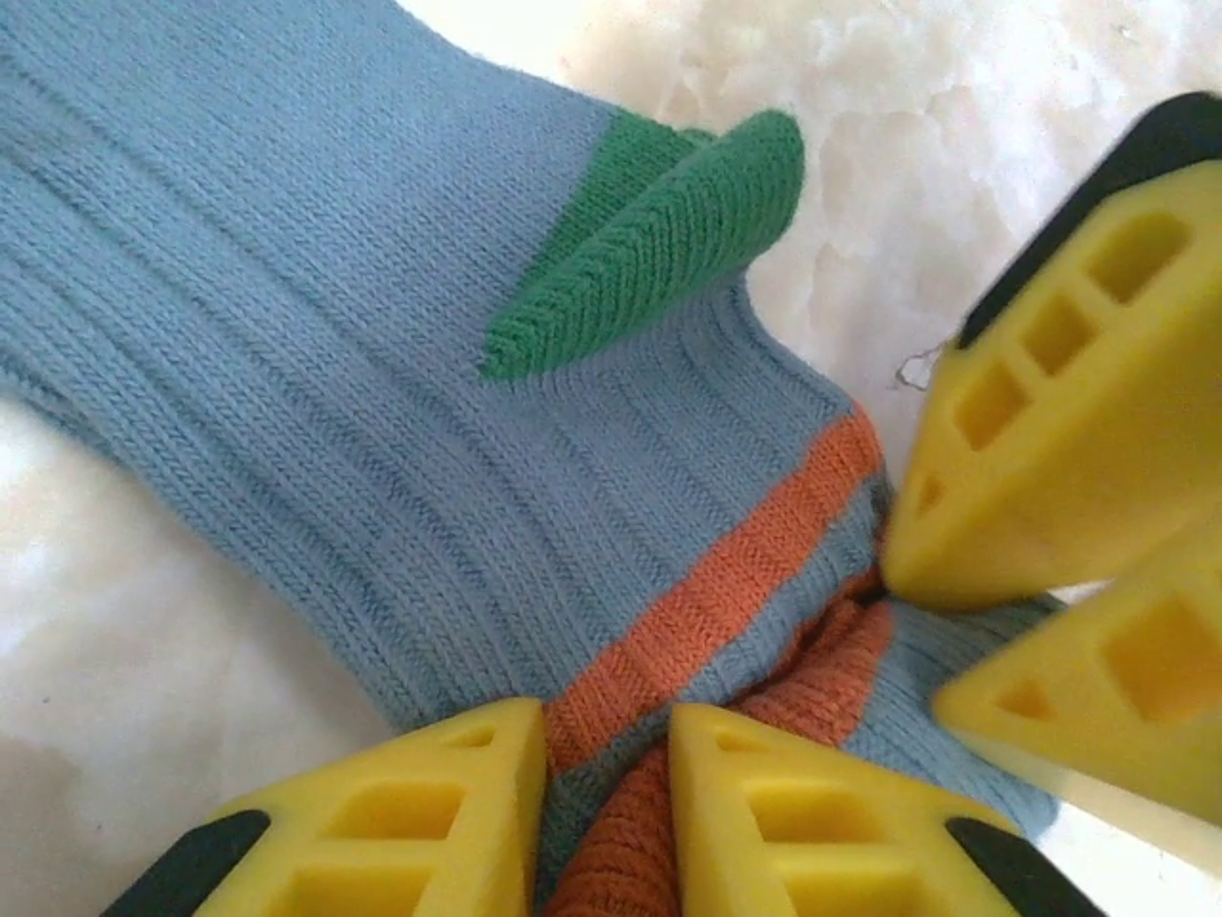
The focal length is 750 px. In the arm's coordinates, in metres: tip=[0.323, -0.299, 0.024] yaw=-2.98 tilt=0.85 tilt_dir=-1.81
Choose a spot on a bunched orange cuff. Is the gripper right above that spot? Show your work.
Bunched orange cuff: pixel (802, 669)
Going straight down, the gripper lands at: (604, 739)
Error right in the image ≈ 0.026 m
Error up in the image ≈ 0.009 m
Image right, in the arm's axes = (cos(yaw), sin(yaw)) = (cos(-2.98), sin(-2.98)) = (-0.987, -0.161)
Image up, in the arm's axes = (-sin(yaw), cos(yaw)) = (0.161, -0.987)
Move = error right × image right + error up × image up = 0.026 × (-0.987, -0.161) + 0.009 × (0.161, -0.987) = (-0.024, -0.013) m
Goal = tip + move = (0.323, -0.299) + (-0.024, -0.013) = (0.299, -0.312) m
Distance to move = √((-0.024)² + (-0.013)²) = 0.027 m
Lined up (within 0.02 m)? 0.027 ≥ 0.02, so no
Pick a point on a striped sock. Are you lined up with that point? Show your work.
Striped sock: pixel (365, 362)
Going straight down, the gripper lands at: (604, 739)
Error right in the image ≈ -0.034 m
Error up in the image ≈ 0.044 m
Image right, in the arm's axes = (cos(yaw), sin(yaw)) = (cos(-2.98), sin(-2.98)) = (-0.987, -0.161)
Image up, in the arm's axes = (-sin(yaw), cos(yaw)) = (0.161, -0.987)
Move = error right × image right + error up × image up = -0.034 × (-0.987, -0.161) + 0.044 × (0.161, -0.987) = (0.041, -0.038) m
Goal = tip + move = (0.323, -0.299) + (0.041, -0.038) = (0.364, -0.337) m
Distance to move = √(0.041² + (-0.038)²) = 0.056 m
Lined up (within 0.02 m)? 0.056 ≥ 0.02, so no
